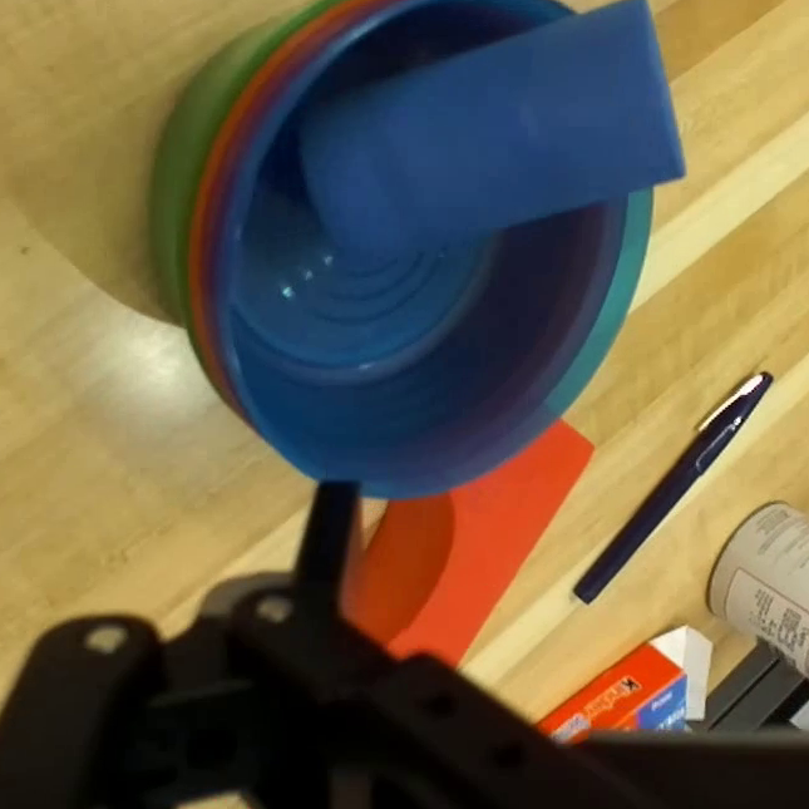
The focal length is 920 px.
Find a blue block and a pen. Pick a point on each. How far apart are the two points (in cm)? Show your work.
Blue block: at (512, 129), depth ≈ 18.7 cm
Pen: at (676, 486), depth ≈ 42.5 cm
Offset in the image plane ≈ 12.9 cm
Depth offset = 42.5 − 18.7 = 23.8 cm
Distance = √(offset in the image plane² + depth offset²) = √(12.9² + 23.8²) = 27.1 cm
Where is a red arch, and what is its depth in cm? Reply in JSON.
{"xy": [512, 529], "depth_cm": 30.9}
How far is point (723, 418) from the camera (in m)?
0.433
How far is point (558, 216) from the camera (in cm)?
24.7
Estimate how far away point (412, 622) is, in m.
0.298
